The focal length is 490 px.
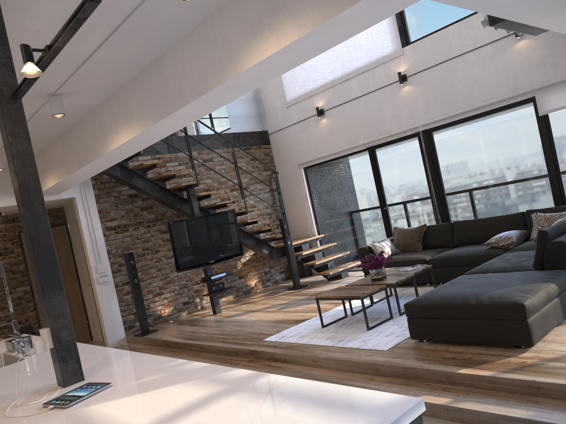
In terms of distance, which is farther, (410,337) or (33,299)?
(33,299)

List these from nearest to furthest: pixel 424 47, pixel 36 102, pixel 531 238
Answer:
1. pixel 36 102
2. pixel 531 238
3. pixel 424 47

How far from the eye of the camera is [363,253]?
22.5 feet

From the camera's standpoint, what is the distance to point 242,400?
1671 mm

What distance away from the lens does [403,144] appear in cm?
761

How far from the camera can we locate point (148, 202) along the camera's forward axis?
7.82 metres

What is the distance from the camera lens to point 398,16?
725cm

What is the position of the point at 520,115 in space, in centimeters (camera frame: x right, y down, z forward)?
(305, -133, 629)

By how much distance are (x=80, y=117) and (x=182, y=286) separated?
3.76 m

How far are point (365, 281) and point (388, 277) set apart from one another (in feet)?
0.85

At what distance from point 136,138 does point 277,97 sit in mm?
5390

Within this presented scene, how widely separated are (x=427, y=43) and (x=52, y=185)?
539 centimetres

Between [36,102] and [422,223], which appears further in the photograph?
[422,223]

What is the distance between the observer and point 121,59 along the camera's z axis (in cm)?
364

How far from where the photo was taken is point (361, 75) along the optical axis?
7.87 m

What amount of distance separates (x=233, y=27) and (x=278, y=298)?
16.9 ft

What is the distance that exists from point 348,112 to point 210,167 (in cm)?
250

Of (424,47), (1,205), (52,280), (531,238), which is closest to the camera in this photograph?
(52,280)

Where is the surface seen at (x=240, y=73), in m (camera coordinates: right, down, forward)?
(-0.27, -0.92, 3.10)

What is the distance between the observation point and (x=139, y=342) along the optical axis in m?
6.97

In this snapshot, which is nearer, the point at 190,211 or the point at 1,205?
the point at 1,205

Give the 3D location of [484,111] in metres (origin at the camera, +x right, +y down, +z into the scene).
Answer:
(2.71, -1.45, 6.58)

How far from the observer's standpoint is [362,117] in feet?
26.2
